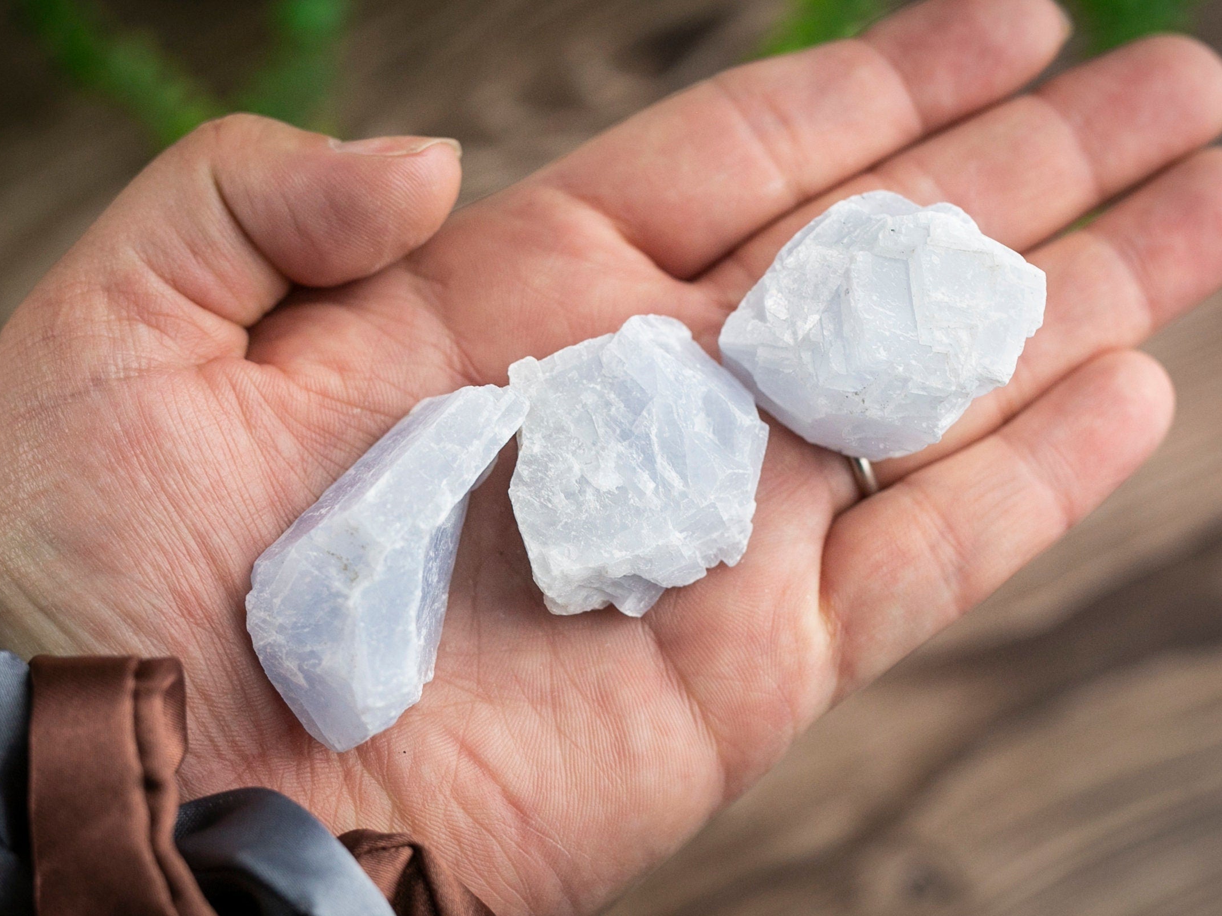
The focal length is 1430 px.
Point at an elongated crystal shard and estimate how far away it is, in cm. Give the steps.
Location: (376, 569)
Endpoints: (298, 718), (472, 388)
Size in pixels = sqrt((472 - 298)^2 + (718 - 388)^2) = 373 px
Real size ≈ 5.2 cm
Distance = focal length * real size / size in pixels = 1430 * 5.2 / 373 = 19.9 cm
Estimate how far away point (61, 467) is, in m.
0.20
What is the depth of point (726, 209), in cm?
24.5
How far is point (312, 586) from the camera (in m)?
0.20
